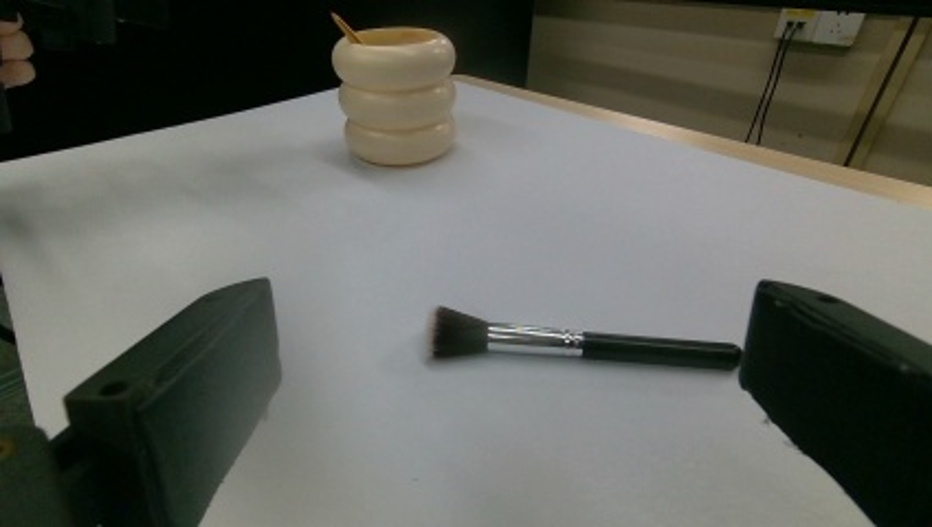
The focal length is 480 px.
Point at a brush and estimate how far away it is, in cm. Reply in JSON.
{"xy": [467, 334], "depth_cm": 23.4}
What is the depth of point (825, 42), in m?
1.17
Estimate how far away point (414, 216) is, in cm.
34.9
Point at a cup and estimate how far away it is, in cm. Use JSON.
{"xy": [396, 69], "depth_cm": 36.7}
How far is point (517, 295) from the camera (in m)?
0.27
